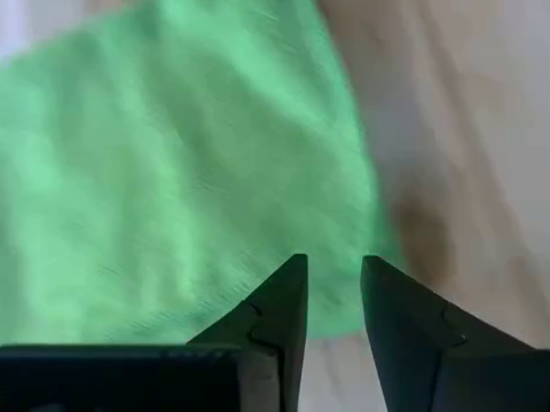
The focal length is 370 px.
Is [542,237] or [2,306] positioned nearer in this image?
[542,237]

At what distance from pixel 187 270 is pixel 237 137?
54 mm

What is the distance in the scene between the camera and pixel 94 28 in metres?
0.17

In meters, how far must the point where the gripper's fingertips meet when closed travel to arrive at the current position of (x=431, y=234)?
0.04

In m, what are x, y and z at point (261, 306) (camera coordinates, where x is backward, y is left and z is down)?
(-0.073, 0.002, 0.020)

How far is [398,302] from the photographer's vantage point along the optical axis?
7.3 cm

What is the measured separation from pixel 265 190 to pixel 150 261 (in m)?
0.05

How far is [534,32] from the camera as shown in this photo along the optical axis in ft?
0.39

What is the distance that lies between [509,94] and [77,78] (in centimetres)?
17.1

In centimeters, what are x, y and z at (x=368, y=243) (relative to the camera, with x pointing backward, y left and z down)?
(-12.4, -3.2, 1.3)

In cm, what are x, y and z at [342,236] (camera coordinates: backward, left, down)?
(-12.7, -2.3, 1.1)

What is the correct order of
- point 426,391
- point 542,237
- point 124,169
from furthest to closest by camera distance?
point 124,169 → point 542,237 → point 426,391

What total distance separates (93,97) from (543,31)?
17.3 cm

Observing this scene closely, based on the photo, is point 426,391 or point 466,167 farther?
point 466,167

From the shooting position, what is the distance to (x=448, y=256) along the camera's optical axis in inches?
4.77

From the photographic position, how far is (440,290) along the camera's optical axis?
0.398ft

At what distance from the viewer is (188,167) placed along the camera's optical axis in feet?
0.48

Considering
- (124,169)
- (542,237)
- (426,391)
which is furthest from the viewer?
(124,169)

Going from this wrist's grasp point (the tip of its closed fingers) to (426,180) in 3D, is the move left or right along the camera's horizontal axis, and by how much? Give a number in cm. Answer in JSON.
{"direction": "right", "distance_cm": 3.3}

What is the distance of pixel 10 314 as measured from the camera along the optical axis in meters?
0.17

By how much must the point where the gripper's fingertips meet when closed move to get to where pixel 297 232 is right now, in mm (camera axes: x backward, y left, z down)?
(-24, 12, -11)

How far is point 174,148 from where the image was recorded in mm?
148

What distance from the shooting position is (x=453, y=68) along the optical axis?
4.92 inches

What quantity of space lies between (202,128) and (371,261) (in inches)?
3.30

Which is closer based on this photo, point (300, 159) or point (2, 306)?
point (300, 159)

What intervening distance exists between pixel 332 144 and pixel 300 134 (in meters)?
0.01

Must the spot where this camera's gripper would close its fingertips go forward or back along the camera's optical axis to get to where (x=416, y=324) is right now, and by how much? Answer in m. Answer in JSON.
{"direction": "back", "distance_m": 0.043}
